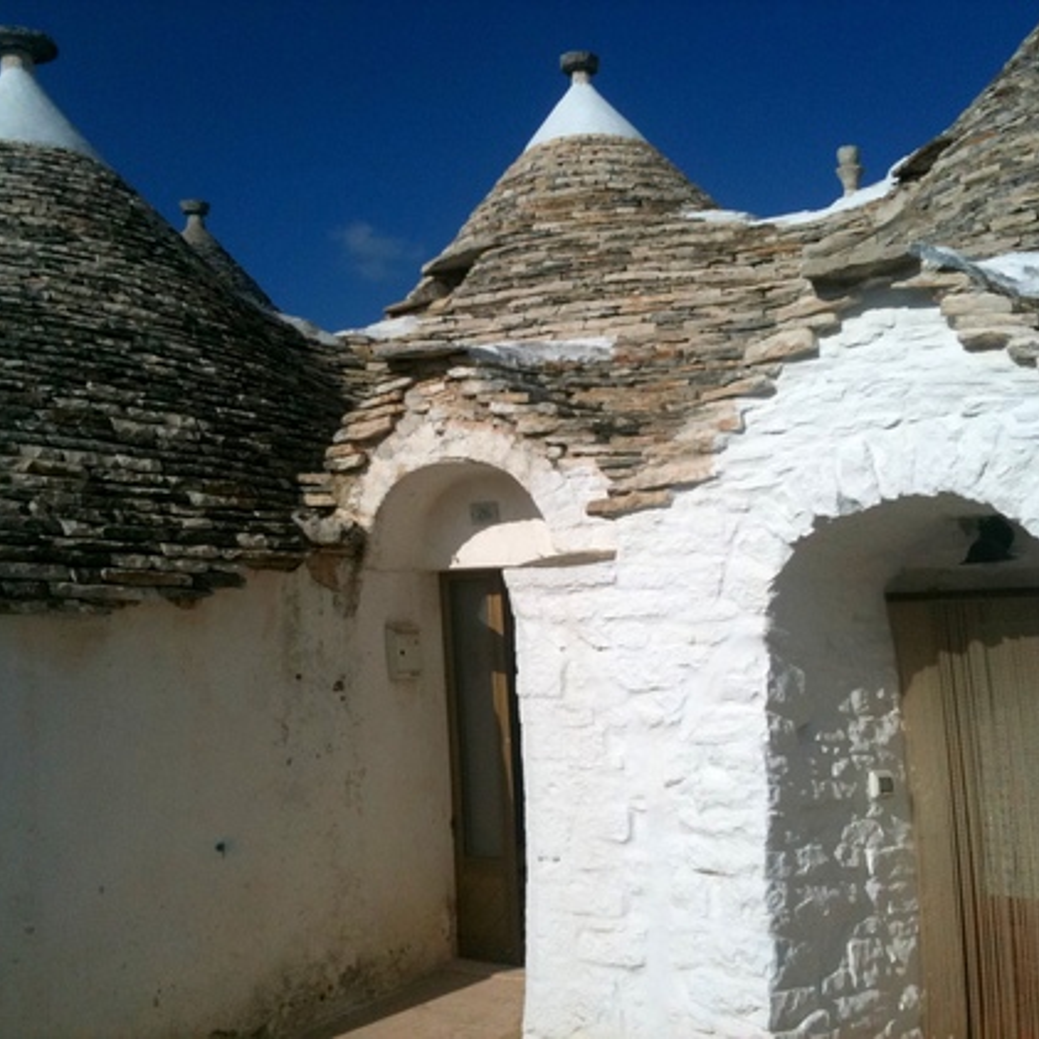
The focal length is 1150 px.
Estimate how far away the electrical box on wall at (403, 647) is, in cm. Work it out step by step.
Edge pixels: (401, 622), (405, 680)
Actual size ~ 35.1 cm
Size in pixels = sqrt((405 - 401)**2 + (680 - 622)**2) = 58 px
Depth = focal length * actual size / size in pixels = 1150 * 35.1 / 58 = 695.9 cm
